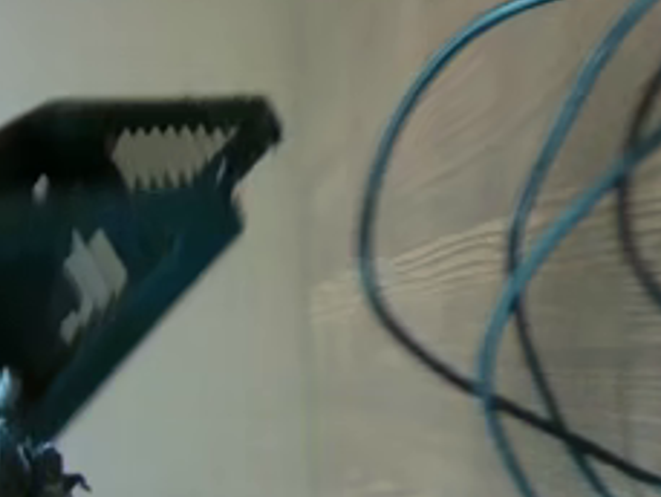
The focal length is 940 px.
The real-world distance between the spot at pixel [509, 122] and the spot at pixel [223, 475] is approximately 57 cm.
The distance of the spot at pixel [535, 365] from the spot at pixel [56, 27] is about 67 cm.
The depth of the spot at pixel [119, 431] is 93 cm.
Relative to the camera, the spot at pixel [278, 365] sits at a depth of 96 cm.
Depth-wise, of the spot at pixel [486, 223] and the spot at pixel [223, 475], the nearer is the spot at pixel [486, 223].
